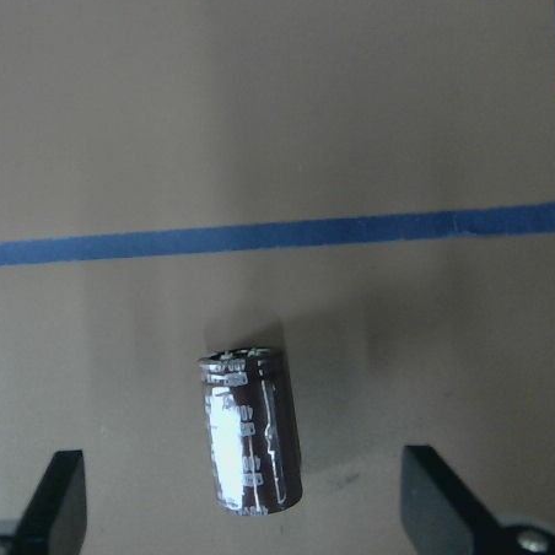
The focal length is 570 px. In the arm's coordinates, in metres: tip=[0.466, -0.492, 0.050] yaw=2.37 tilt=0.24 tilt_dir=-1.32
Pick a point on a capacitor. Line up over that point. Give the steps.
Capacitor: pixel (249, 410)
Where the gripper would land: (247, 442)
Gap right in the image: about 0.001 m
Gap up in the image: about 0.009 m
Image right, in the arm's axes = (cos(yaw), sin(yaw)) = (cos(2.37), sin(2.37)) = (-0.717, 0.697)
Image up, in the arm's axes = (-sin(yaw), cos(yaw)) = (-0.697, -0.717)
Move = gap right * image right + gap up * image up = 0.001 * (-0.717, 0.697) + 0.009 * (-0.697, -0.717) = (-0.007, -0.006) m
Goal = tip + move = (0.466, -0.492) + (-0.007, -0.006) = (0.459, -0.498) m
Length of the move = sqrt((-0.007)^2 + (-0.006)^2) = 0.009 m
Already lined up (within 0.02 m)? 0.009 < 0.02, so yes
